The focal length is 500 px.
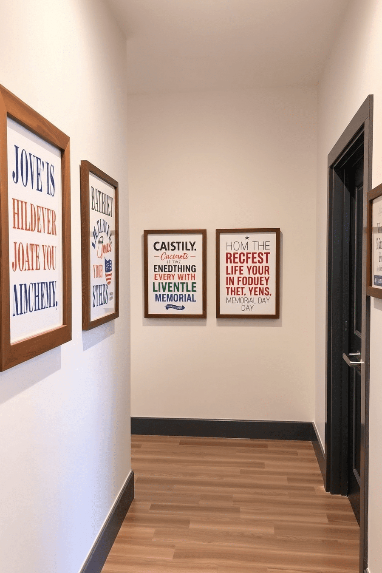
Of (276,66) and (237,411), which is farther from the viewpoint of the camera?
(237,411)

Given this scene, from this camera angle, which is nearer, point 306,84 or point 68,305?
point 68,305

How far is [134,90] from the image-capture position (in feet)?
12.4

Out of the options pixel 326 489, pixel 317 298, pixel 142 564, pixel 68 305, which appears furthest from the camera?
pixel 317 298

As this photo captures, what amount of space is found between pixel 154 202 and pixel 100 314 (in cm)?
183

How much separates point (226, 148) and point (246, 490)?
241 centimetres

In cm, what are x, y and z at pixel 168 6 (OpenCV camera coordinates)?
(-11, -140, 250)

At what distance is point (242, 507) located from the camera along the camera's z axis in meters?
2.82

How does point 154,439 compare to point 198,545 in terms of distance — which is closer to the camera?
point 198,545

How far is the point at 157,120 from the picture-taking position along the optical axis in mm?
3865

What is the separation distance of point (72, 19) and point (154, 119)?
1.97 metres

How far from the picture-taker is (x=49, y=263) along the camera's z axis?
1641mm

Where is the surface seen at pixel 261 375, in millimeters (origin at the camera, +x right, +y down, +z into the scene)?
(547, 690, 3903)

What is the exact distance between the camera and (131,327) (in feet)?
13.0

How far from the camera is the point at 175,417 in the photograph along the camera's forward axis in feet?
13.1

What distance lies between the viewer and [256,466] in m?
3.40

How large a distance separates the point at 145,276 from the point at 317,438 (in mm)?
1733

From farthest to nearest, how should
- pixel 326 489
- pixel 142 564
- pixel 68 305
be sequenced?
pixel 326 489 → pixel 142 564 → pixel 68 305

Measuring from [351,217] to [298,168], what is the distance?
962mm

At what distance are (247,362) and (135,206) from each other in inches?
59.0

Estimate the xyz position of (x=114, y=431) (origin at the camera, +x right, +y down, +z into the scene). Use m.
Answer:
(-0.39, 0.74, 2.56)

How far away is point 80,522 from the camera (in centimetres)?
201

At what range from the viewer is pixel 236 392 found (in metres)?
3.93
